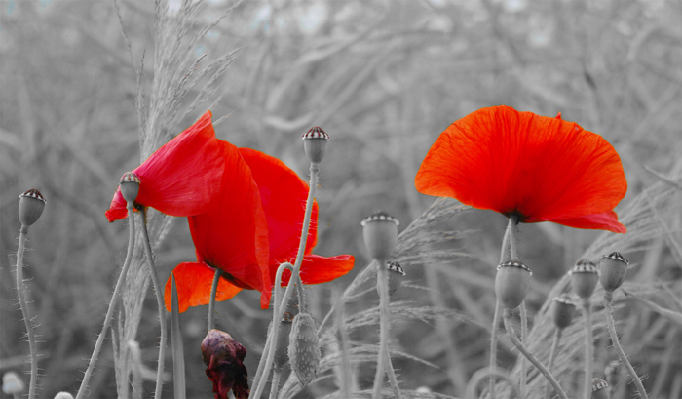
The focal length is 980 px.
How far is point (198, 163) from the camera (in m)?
0.29
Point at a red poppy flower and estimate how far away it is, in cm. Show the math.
Position in the image: (526, 169)
Opposite edges: (429, 151), (625, 188)
Size in pixels = √((625 - 429)² + (188 - 151)²) = 199 px
Real size ≈ 6.5 cm
Distance from the camera = focal length · real size / size in pixels = 980 · 6.5 / 199 = 32.0 cm
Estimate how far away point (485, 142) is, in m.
0.32
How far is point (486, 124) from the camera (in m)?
0.32
